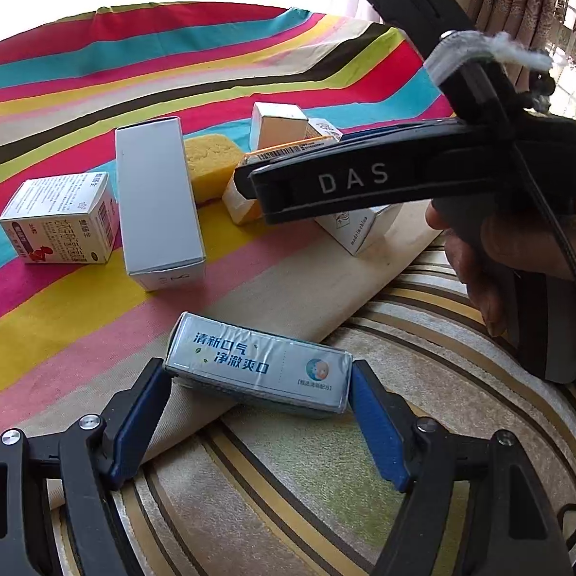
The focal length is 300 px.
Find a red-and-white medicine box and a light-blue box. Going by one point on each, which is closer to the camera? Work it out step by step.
Red-and-white medicine box: at (63, 219), depth ≈ 13.1 cm
Light-blue box: at (263, 365), depth ≈ 10.6 cm
Comparison: 10.6 < 13.1
Closer: light-blue box
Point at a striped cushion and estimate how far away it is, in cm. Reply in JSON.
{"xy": [311, 506], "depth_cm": 8.8}
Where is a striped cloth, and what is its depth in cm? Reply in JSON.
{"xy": [20, 297], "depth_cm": 14.1}
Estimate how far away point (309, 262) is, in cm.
18.3
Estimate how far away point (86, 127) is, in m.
0.27
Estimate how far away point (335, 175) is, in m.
0.09
